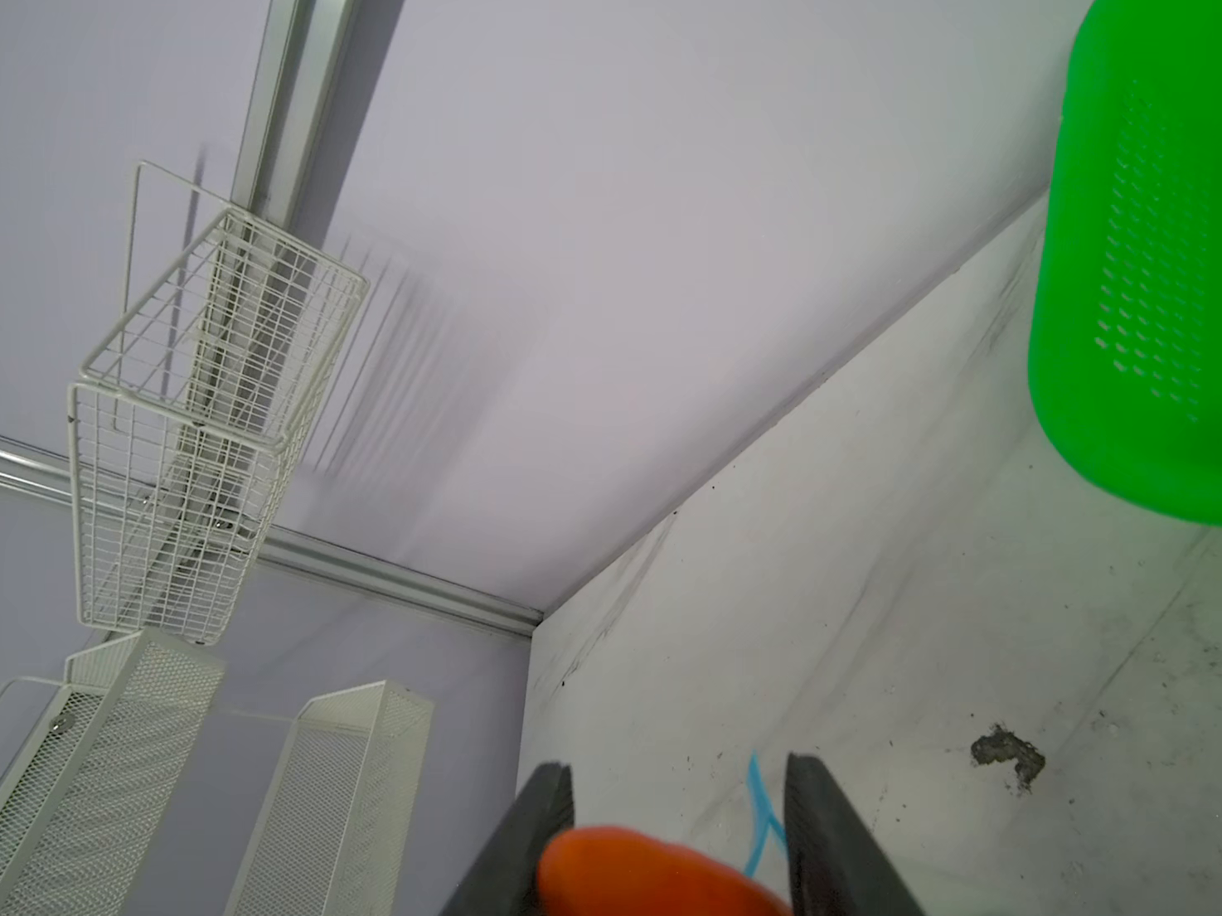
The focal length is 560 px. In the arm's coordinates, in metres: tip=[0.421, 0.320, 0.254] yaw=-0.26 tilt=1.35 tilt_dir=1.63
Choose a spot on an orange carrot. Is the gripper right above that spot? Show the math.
Orange carrot: pixel (661, 907)
Going straight down, the gripper lands at: (1197, 885)
Offset right in the picture ≈ 0.012 m (measured in the arm's xy plane; from this camera angle, the point appears left of the landing spot)
Offset up in the picture ≈ -0.017 m
Picture right, in the arm's axes = (cos(yaw), sin(yaw)) = (cos(-0.26), sin(-0.26)) = (0.966, -0.257)
Picture up, in the arm's axes = (-sin(yaw), cos(yaw)) = (0.257, 0.966)
Move = offset right * picture right + offset up * picture up = 0.012 * (0.966, -0.257) + (-0.017) * (0.257, 0.966) = (0.007, -0.020) m
New position = tip + move = (0.421, 0.320) + (0.007, -0.020) = (0.428, 0.300) m
Length of the move = sqrt(0.007^2 + (-0.020)^2) = 0.021 m
Lined up (within 0.02 m)? 0.021 >= 0.02, so no
